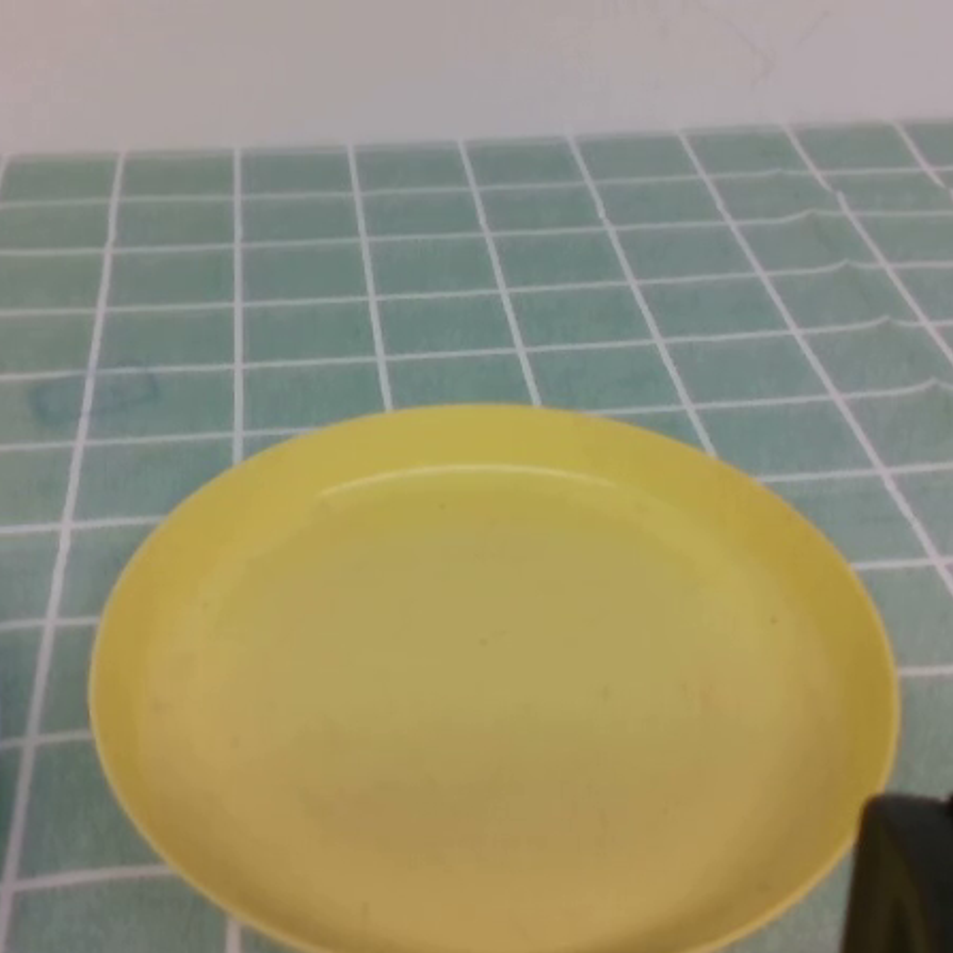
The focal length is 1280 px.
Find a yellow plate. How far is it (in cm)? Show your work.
Pixel: (487, 683)
Endpoints: (90, 701), (898, 701)
Apparent span = 898 - 90 = 808 px
Physical span ≈ 18.6 cm
Distance = focal length · physical span / apparent span = 1280 · 18.6 / 808 = 29.5 cm
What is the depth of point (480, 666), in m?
0.326
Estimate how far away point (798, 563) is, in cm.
34.1
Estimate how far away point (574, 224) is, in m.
0.487
